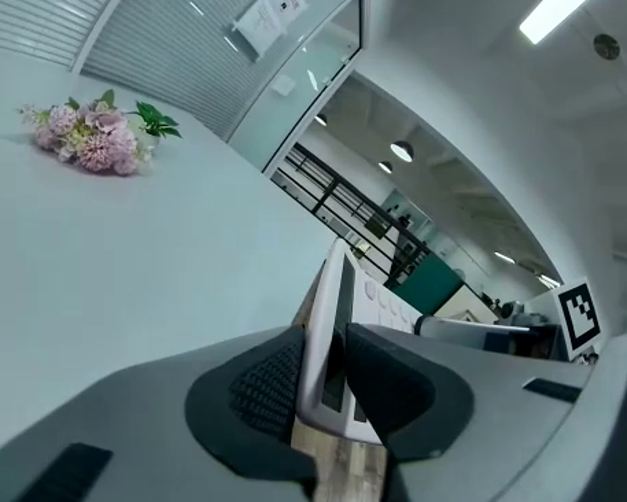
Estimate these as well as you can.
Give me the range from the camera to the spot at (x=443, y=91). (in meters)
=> 1.85 metres
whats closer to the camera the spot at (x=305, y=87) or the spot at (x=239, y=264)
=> the spot at (x=239, y=264)
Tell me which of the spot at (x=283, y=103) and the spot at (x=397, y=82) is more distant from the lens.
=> the spot at (x=397, y=82)
